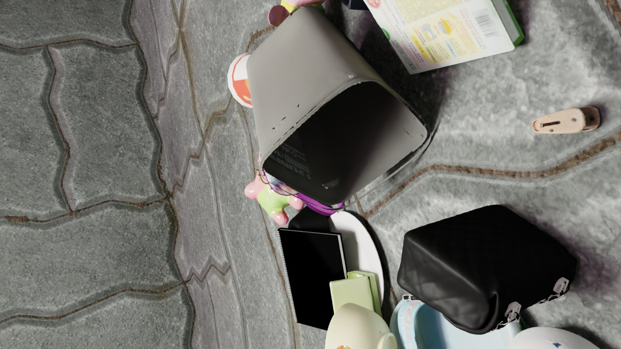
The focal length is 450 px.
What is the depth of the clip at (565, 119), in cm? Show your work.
Endpoints: (532, 125), (600, 117)
Physical size ≈ 6.6 cm
Apparent size = √((600 − 532)² + (125 − 117)²) = 68 px
Distance from the camera = focal length × physical size / apparent size = 450 × 6.6 / 68 = 43.7 cm
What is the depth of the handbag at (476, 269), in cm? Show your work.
Endpoints: (398, 269), (576, 269)
Physical size ≈ 18.7 cm
Apparent size = 576 − 398 = 178 px
Distance from the camera = focal length × physical size / apparent size = 450 × 18.7 / 178 = 47.3 cm
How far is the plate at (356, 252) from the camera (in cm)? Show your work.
Endpoints: (351, 213), (382, 305)
Physical size ≈ 18.2 cm
Apparent size = √((382 − 351)² + (305 − 213)²) = 97 px
Distance from the camera = focal length × physical size / apparent size = 450 × 18.2 / 97 = 84.4 cm
